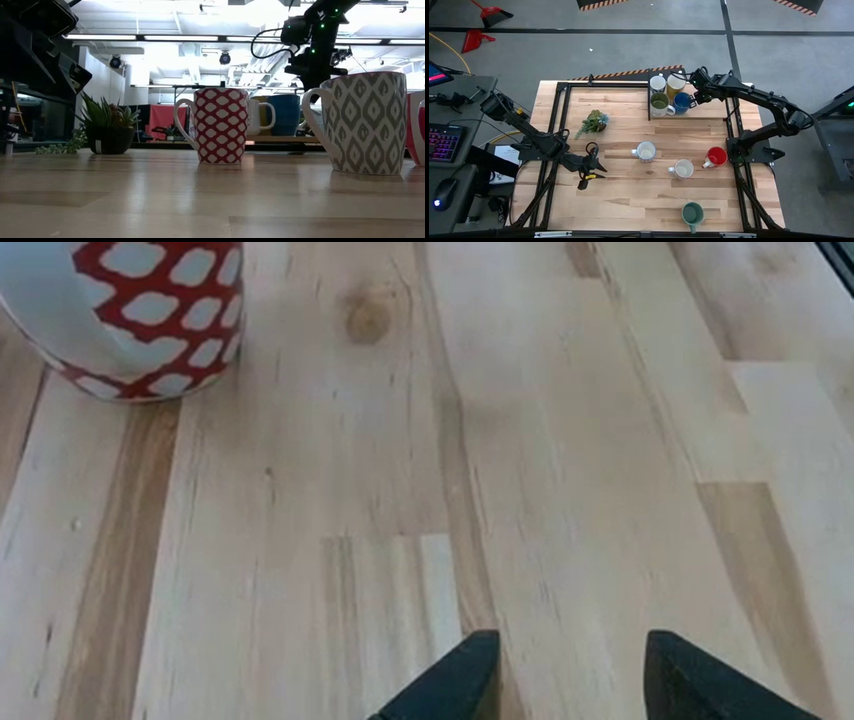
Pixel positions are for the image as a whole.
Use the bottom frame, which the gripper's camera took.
Gripper needs to go left or right to reach the red-lattice mug at (128, 273)? Use a full sentence.
=> Horizontally, the red-lattice mug at (128, 273) is offset from the gripper to the left.
Robot, how far up or down in your own frame do you need to shift to line up with the red-lattice mug at (128, 273)? Use a full sentence.
=> Looking through the wrist camera, the vertical separation between the gripper's forward line and the red-lattice mug at (128, 273) is 6.4cm up.
What distance is the red-lattice mug at (128, 273) from the camera at? Use a full sentence.
=> The camera is separated from the red-lattice mug at (128, 273) by 18.0cm.
